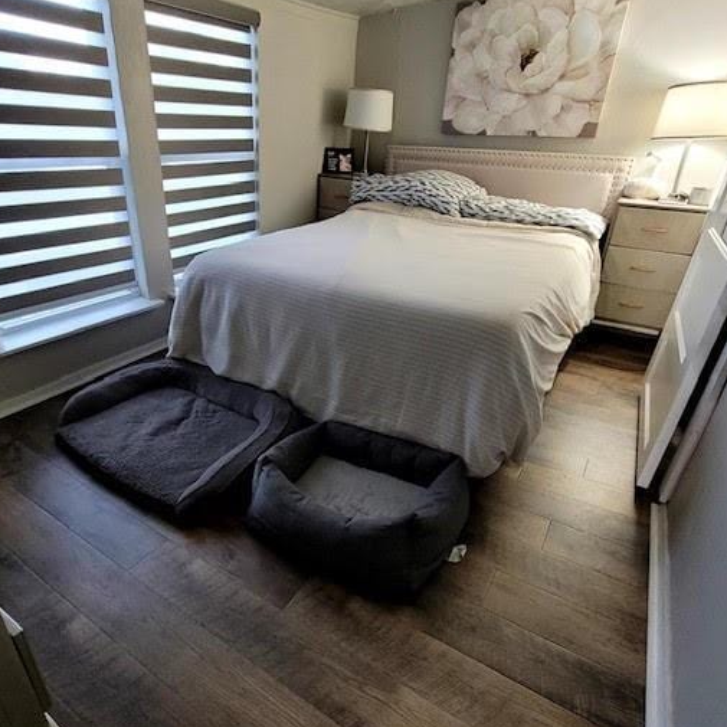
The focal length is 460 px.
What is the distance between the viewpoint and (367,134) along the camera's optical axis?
383 centimetres

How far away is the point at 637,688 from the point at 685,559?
0.34 metres

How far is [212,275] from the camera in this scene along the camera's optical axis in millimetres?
1997

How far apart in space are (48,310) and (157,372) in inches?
27.8

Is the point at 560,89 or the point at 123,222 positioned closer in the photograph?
the point at 123,222

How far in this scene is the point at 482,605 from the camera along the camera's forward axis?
1.38 meters

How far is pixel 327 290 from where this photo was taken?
1772mm

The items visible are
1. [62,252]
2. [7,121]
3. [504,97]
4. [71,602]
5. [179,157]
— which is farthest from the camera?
[504,97]

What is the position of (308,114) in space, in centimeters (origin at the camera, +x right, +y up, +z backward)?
(-42, 187, -341)

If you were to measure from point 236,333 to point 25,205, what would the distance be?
111cm

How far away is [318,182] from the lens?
3688mm

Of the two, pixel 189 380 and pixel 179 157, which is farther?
pixel 179 157

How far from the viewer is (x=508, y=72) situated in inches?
124

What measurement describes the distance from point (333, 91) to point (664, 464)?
11.1ft

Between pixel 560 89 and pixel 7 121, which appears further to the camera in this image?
pixel 560 89

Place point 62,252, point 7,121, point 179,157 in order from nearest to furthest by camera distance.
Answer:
point 7,121 → point 62,252 → point 179,157

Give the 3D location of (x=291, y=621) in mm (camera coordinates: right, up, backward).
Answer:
(-204, -714, -1298)

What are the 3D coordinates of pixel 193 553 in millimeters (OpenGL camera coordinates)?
(-546, -604, -1471)

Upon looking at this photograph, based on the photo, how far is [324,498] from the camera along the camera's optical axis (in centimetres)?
160

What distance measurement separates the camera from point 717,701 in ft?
2.81

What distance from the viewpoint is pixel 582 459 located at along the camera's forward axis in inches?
79.3

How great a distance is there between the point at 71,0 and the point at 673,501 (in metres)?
3.09

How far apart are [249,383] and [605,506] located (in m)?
1.49
